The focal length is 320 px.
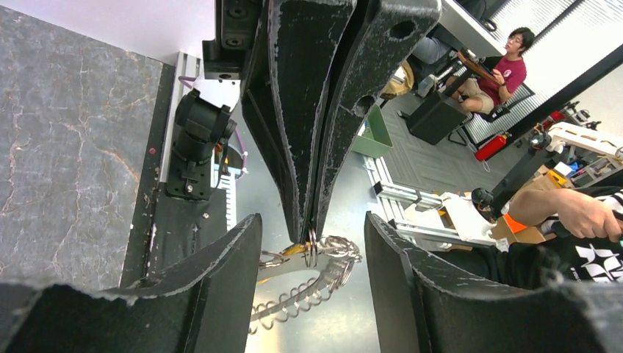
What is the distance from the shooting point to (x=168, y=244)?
18.15 inches

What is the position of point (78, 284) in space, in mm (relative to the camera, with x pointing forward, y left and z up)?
(377, 286, -129)

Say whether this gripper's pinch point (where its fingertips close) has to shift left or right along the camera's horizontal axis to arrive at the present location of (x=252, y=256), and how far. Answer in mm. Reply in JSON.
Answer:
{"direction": "left", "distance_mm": 23}

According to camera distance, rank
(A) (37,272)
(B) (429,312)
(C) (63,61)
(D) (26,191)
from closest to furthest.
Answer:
(B) (429,312)
(A) (37,272)
(D) (26,191)
(C) (63,61)

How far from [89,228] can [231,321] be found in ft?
1.412

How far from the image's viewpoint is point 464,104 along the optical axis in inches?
131.83

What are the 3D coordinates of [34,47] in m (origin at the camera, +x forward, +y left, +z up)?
(0.538, 0.482, 0.222)

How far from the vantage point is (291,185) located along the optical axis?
0.482 feet

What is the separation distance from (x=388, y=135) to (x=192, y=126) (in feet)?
1.965

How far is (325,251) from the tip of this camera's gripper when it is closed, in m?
0.028

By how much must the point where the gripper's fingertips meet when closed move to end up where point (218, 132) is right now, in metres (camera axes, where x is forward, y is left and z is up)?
(0.339, 0.149, 0.088)

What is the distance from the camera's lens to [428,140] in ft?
11.129

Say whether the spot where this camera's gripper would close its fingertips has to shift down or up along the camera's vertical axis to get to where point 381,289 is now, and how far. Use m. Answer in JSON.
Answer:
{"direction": "down", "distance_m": 0.019}

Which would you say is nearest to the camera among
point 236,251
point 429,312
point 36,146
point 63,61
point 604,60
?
point 429,312

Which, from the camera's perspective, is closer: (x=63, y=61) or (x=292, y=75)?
(x=292, y=75)

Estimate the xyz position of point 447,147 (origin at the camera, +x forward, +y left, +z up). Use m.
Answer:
(3.605, -1.494, 0.339)

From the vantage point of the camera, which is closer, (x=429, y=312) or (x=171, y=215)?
(x=429, y=312)

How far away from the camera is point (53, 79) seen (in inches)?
20.57

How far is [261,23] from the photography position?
10.2 cm

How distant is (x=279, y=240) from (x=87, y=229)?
0.286 metres

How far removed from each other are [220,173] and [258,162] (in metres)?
0.117

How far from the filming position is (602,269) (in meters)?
0.720

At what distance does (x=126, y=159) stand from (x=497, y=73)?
141.78 inches

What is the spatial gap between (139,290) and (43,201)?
47.2cm

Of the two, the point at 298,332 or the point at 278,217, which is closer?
the point at 298,332

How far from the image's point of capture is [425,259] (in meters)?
0.088

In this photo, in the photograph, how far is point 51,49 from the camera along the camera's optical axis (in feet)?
1.818
